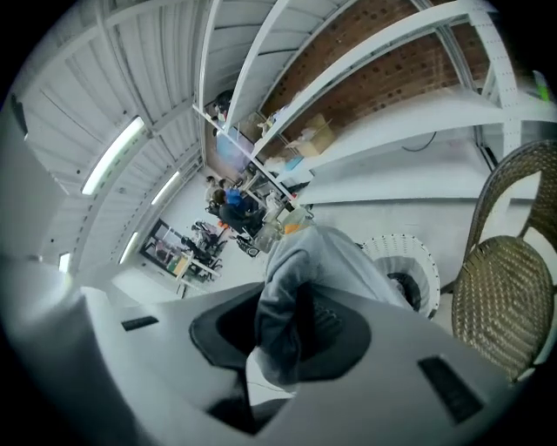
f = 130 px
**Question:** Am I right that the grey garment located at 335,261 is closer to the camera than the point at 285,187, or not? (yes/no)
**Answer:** Yes.

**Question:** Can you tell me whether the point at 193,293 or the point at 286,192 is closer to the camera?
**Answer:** The point at 286,192.

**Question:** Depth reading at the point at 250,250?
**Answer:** Roughly 6.3 feet.

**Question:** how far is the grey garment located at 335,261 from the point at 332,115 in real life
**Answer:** Roughly 5.2 feet.

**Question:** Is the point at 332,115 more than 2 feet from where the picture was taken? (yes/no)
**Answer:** Yes.

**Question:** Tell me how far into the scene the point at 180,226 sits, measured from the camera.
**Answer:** Roughly 14.4 feet.

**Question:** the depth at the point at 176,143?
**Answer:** Roughly 8.3 feet.

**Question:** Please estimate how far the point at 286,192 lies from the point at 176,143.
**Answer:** Roughly 10.9 feet.

